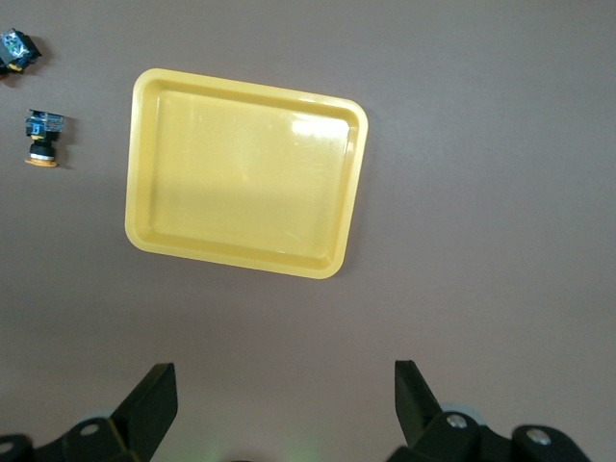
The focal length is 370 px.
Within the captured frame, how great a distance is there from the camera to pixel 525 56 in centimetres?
51.8

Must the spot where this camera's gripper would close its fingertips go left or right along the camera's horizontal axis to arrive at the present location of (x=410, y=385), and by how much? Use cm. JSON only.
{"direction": "right", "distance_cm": 4.5}

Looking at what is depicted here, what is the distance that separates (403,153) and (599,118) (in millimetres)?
283

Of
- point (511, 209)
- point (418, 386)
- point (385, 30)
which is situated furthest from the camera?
point (511, 209)

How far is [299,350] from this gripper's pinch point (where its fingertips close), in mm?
473

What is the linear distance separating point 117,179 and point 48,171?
109 mm

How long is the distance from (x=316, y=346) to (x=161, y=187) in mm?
353

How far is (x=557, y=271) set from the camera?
1.897ft

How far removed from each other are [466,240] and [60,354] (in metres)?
0.699

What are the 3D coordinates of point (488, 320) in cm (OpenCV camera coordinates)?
(28.7, 14.1, 59.7)

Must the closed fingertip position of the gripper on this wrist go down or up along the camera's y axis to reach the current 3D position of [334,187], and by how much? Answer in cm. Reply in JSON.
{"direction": "up", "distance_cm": 12.8}

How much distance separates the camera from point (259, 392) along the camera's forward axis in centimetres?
63.5

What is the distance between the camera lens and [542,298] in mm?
588

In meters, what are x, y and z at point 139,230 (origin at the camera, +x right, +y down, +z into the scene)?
(-0.260, -0.003, 0.564)

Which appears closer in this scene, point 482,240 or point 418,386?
point 418,386

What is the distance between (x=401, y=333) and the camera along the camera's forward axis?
60.6 centimetres

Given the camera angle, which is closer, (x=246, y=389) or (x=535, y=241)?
(x=535, y=241)

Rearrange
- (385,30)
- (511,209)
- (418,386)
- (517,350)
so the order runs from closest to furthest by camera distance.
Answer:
(418,386)
(385,30)
(511,209)
(517,350)

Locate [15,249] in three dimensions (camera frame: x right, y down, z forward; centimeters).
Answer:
(-47.6, 2.8, 59.6)

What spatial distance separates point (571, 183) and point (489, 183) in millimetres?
122

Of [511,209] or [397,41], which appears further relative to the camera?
[511,209]

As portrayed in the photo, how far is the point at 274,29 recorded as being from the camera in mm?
520

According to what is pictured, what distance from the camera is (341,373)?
0.624m

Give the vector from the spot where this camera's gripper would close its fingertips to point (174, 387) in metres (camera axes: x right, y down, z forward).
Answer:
(-0.044, 0.002, -0.016)

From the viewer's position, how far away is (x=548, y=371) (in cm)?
61.2

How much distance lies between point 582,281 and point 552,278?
1.87 inches

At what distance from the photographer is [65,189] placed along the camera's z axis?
574 millimetres
